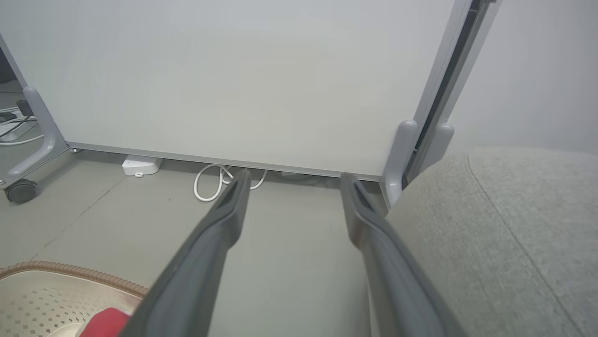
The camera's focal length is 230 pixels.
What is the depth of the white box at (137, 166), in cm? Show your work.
Actual size ≈ 10.1 cm
Opposite edges: (122, 164), (158, 169)
Size in the image = √((158 - 122)² + (169 - 164)²) = 36 px
Depth = focal length · actual size / size in the image = 230 · 10.1 / 36 = 64.5 cm
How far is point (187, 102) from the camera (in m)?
0.537
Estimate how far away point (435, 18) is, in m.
0.386
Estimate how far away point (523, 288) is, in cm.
12.2
